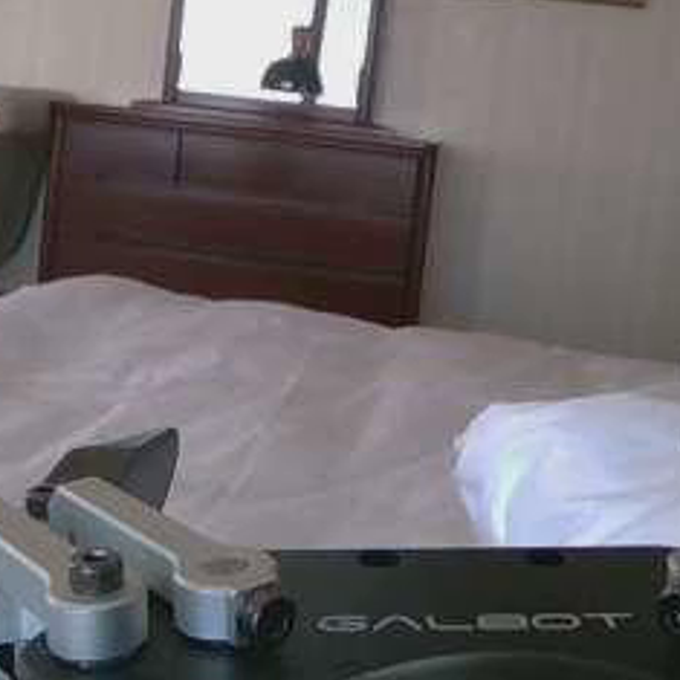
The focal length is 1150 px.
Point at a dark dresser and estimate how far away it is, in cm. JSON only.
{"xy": [189, 201], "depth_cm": 333.3}
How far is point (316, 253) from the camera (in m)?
3.31
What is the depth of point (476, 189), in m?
3.75
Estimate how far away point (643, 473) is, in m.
0.53
